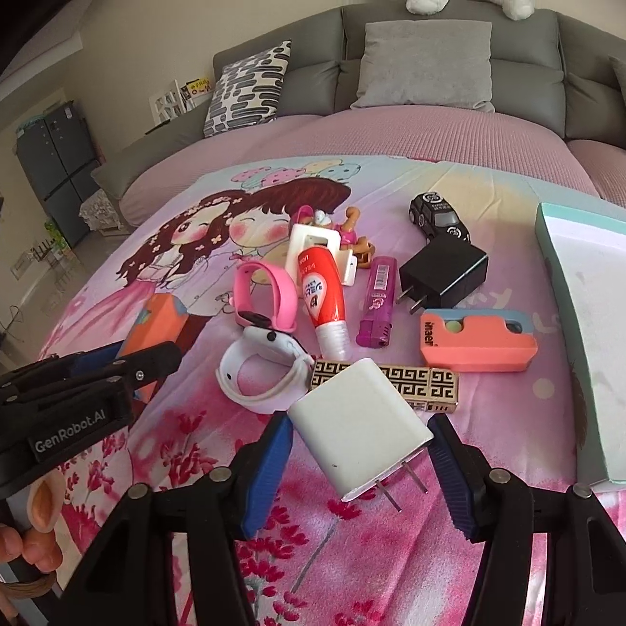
What would you say the width of the white plug-in charger at (355, 422) is? Tell me briefly.

Just about 0.039 m.

How far into the scene is the white plug-in charger at (355, 422), counting from the camera? Answer in a sentence.

It's roughly 0.103 m from the lens.

